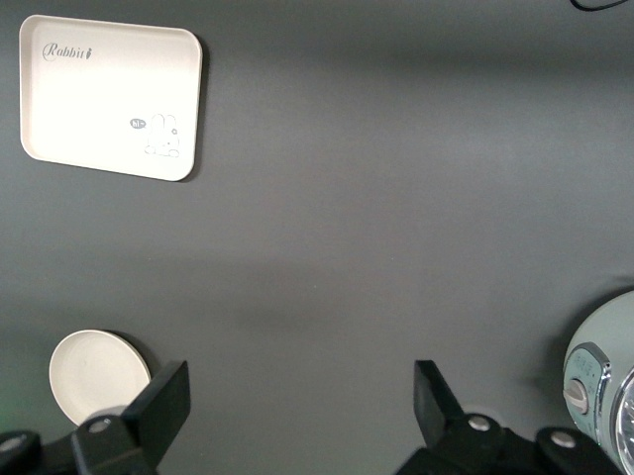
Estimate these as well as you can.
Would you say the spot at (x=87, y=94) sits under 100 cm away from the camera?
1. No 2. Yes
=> 2. Yes
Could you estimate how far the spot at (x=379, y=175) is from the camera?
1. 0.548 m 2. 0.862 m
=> 1. 0.548 m
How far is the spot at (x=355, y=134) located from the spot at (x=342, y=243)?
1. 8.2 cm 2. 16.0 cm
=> 2. 16.0 cm
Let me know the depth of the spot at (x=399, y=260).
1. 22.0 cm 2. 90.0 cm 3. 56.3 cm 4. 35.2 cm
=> 3. 56.3 cm
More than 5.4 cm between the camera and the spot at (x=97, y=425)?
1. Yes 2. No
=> 1. Yes
